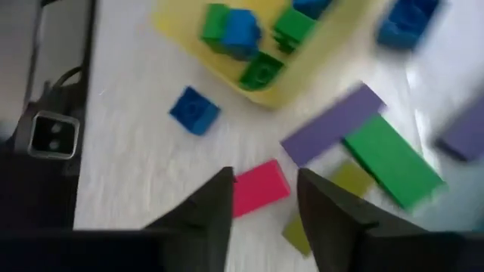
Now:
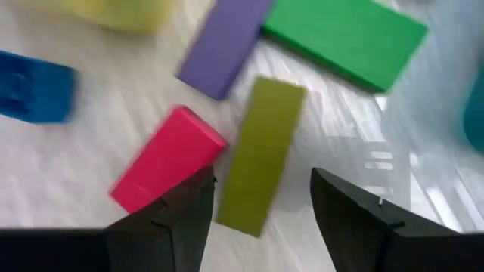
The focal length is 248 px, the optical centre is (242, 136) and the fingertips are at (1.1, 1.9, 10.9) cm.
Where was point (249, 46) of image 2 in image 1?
[331, 145]
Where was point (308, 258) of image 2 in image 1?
out of view
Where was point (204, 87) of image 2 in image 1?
[294, 156]
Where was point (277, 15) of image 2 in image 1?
[354, 137]
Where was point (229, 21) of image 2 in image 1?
[324, 127]
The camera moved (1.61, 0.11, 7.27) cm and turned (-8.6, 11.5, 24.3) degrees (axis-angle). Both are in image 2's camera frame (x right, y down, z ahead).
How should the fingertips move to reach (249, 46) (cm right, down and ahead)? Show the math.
In image 1: (331, 145)
Lens distortion: small
With the camera's turn undone = (331, 145) rotated by (8.6, -11.5, -24.3) degrees = (269, 83)
Shift in y = 83 - 46 = 37 px
Pixels from centre = 83 - 136 = -53 px
Depth = (focal length · move down - pixels from centre · move ahead) / shift = (248 · 0.11 - (-53) · 7.27) / 37 = (27.28 - (-385.31)) / 37 = 412.59 / 37 = 11.2 cm
Right of the camera = (x - centre x) · depth / focal length = (249 - 242) · 11.2 / 248 = 0.3 cm
Down from the camera = (y - centre y) · depth / focal length = (46 - 136) · 11.2 / 248 = -4.1 cm
From the fingertips = (right, down, depth) - fingertips = (0.3, -4.1, 11.2) - (1.1, 1.9, 10.9) = (-0.8, -6.0, 0.3) cm
Would the fingertips close on that exact spot? no
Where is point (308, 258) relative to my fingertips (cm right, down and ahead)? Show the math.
In image 1: out of view, so can't triangulate
Depth by eye ≈ 12.4 cm
Right of the camera = (x - centre x) · depth / focal length = (308 - 242) · 12.4 / 248 = 3.3 cm
Down from the camera = (y - centre y) · depth / focal length = (258 - 136) · 12.4 / 248 = 6.1 cm
From the fingertips = (right, down, depth) - fingertips = (3.3, 6.1, 12.4) - (1.1, 1.9, 10.9) = (2.2, 4.2, 1.5) cm
Would the fingertips close on that exact spot? no
